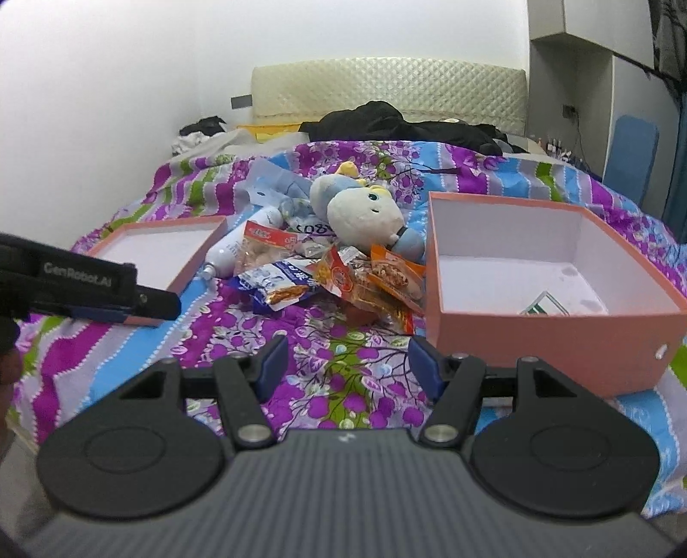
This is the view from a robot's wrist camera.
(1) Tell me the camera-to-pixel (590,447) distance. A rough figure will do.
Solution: 4 cm
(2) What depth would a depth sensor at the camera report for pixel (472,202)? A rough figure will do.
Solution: 51 cm
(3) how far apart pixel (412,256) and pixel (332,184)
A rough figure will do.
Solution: 20 cm
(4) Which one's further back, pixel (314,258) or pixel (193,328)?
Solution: pixel (314,258)
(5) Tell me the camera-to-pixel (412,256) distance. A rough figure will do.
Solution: 51 cm
